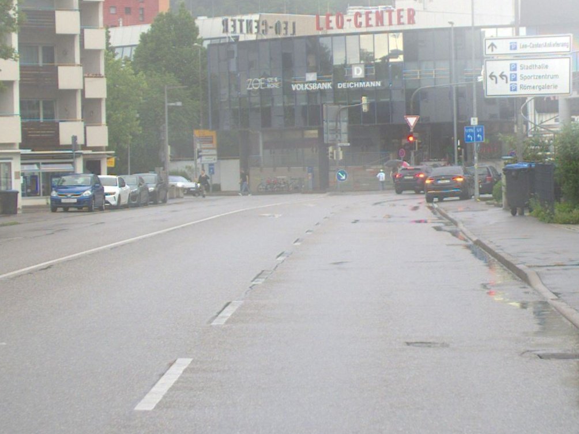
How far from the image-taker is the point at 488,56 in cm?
5055

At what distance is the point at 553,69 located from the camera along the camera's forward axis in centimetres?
4981

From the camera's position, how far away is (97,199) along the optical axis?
78.0m

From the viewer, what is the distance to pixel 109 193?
78.2 m

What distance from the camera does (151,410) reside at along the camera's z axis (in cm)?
1177
